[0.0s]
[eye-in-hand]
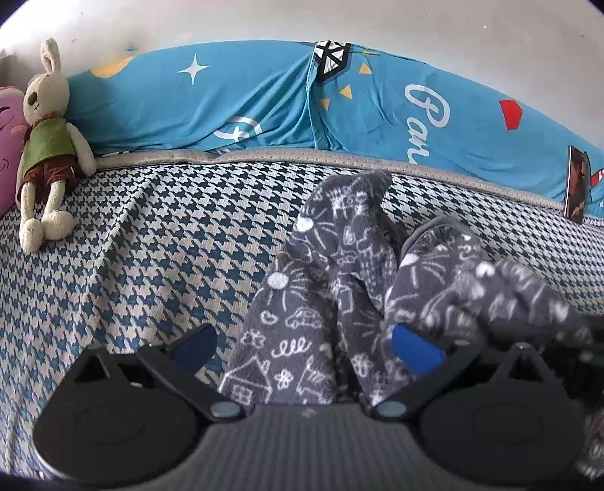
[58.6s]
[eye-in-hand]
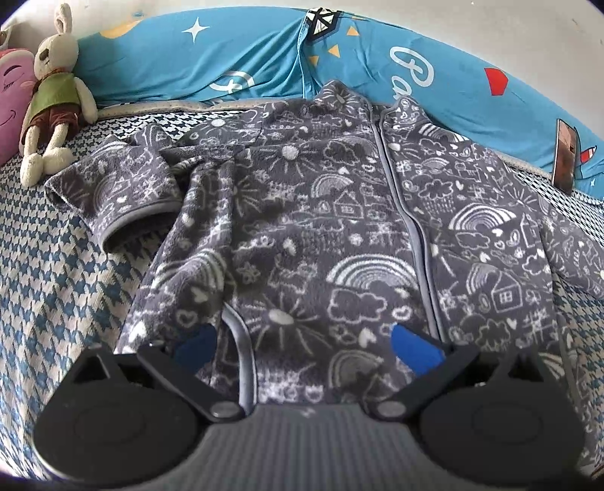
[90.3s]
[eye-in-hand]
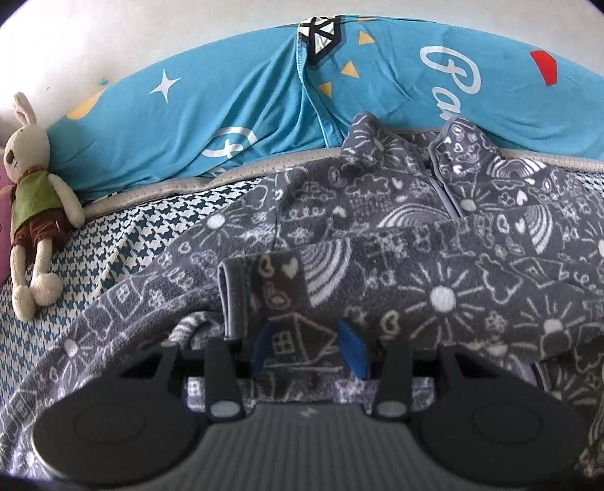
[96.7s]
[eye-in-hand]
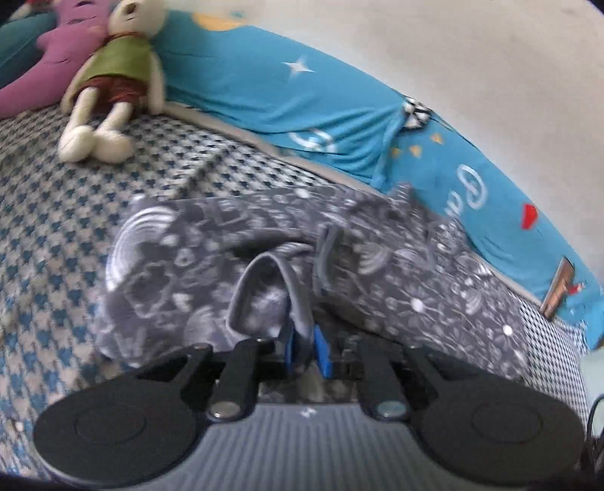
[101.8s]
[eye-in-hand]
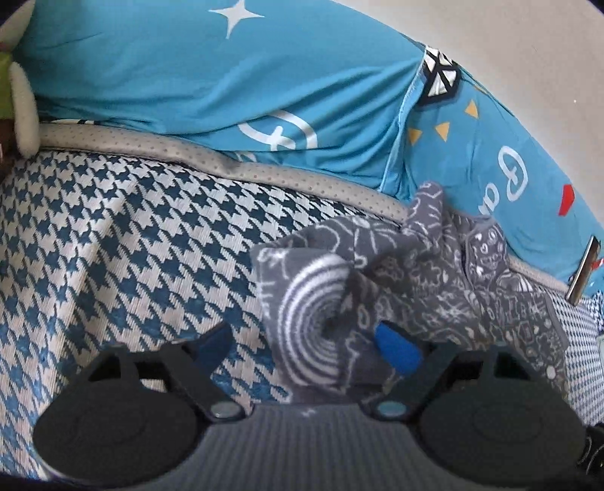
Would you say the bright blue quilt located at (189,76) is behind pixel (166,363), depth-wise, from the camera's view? Yes.
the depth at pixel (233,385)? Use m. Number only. 0.146
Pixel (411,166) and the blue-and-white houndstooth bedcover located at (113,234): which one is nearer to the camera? blue-and-white houndstooth bedcover located at (113,234)
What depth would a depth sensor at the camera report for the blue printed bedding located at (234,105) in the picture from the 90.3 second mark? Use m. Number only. 0.277
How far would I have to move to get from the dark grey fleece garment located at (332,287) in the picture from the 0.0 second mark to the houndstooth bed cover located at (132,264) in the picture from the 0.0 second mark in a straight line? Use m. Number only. 0.199
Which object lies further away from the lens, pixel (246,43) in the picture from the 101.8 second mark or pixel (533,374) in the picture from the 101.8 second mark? pixel (246,43) in the picture from the 101.8 second mark
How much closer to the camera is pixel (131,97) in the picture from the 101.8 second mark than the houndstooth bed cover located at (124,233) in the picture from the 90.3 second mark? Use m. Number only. 0.066
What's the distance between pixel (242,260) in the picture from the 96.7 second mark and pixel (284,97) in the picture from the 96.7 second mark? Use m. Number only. 0.293
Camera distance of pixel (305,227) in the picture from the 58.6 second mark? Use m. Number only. 0.216
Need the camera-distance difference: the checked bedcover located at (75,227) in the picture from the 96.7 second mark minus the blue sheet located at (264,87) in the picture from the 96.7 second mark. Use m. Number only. -0.178
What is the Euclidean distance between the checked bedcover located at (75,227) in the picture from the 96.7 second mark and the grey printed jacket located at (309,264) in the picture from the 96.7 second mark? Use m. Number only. 0.218
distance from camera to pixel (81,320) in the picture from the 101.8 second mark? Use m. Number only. 0.123
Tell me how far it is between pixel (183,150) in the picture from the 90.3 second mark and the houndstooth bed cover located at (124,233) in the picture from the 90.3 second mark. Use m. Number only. 0.126
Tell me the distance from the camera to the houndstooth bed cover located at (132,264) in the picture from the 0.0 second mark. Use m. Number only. 0.245
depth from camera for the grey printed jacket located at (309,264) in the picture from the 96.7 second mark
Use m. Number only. 0.240
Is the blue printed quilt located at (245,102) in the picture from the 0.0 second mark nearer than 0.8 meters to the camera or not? Yes.
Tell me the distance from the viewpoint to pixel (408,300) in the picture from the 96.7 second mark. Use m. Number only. 0.290
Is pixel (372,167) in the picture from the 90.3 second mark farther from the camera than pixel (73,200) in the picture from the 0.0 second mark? No.
